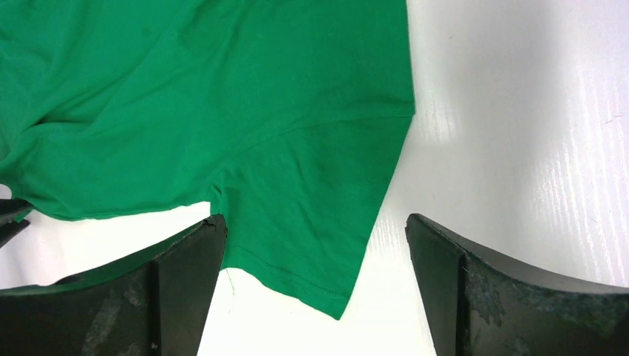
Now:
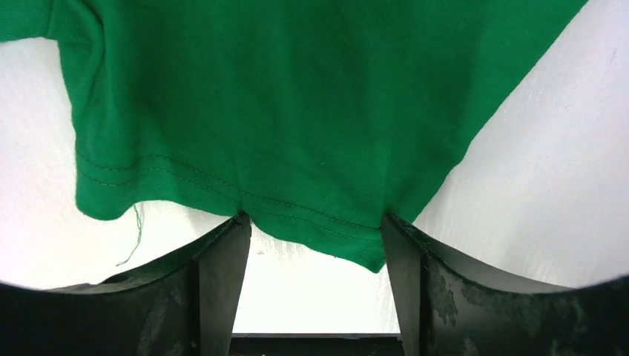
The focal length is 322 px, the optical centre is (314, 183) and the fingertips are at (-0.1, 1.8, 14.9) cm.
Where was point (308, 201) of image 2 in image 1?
[298, 271]
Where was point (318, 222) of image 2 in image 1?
[303, 285]
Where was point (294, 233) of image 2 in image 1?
[292, 291]
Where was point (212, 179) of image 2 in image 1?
[256, 258]
